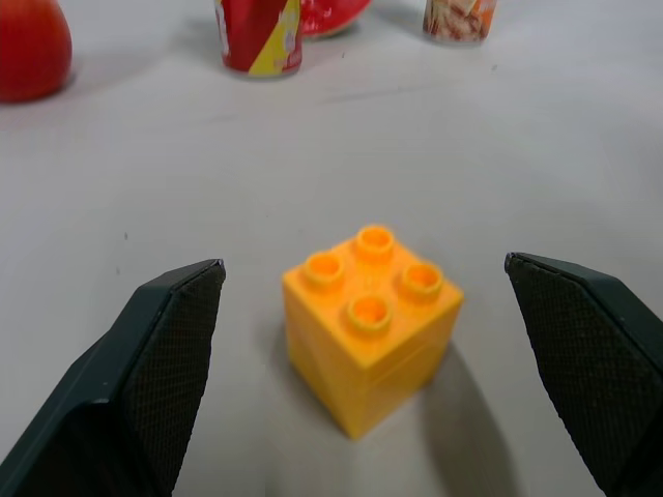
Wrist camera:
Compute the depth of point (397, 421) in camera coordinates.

11.2 centimetres

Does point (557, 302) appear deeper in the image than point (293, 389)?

no

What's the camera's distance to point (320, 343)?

9.9 centimetres

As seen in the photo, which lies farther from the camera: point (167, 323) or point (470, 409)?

point (470, 409)

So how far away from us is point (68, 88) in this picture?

25.8 centimetres

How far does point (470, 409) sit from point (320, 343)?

4.9 centimetres

